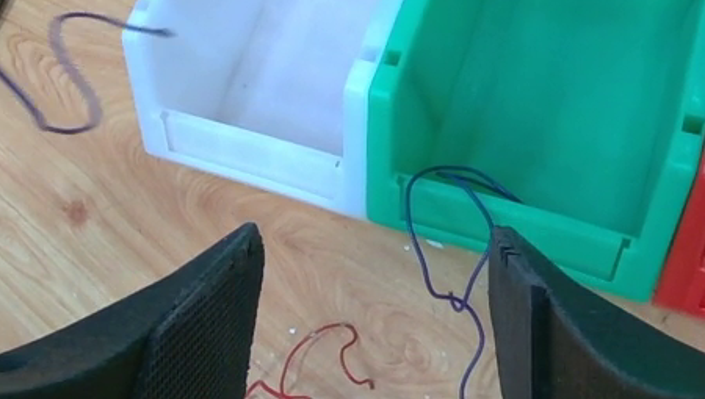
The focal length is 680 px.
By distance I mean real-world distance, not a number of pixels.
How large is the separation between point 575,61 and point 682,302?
12.8cm

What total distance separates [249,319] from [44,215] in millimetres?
288

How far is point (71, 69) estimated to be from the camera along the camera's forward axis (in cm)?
40.7

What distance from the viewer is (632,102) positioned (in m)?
0.30

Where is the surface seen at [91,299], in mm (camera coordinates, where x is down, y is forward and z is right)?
(51, 362, -133)

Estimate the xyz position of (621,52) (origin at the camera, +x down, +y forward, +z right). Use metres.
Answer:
(-0.071, 0.310, 0.129)

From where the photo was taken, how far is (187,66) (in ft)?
1.08

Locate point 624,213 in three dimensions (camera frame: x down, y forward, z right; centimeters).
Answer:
(0.6, 29.2, 12.1)

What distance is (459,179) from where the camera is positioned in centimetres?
27.8

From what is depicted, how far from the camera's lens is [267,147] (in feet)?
0.99

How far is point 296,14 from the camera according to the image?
369 millimetres

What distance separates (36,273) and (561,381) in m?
0.35

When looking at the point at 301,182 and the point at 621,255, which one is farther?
the point at 301,182

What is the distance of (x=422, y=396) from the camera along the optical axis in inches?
11.83

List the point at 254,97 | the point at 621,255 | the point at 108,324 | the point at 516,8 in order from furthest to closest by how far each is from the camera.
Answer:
the point at 254,97
the point at 516,8
the point at 621,255
the point at 108,324

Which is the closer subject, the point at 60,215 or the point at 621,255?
the point at 621,255

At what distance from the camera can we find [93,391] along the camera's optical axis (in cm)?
7.1

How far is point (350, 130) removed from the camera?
273 mm

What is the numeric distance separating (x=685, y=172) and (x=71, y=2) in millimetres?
369

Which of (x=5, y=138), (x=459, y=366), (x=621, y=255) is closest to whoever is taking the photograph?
(x=621, y=255)

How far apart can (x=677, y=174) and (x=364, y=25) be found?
191 millimetres

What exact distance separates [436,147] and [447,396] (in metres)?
0.11

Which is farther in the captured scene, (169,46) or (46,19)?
(46,19)
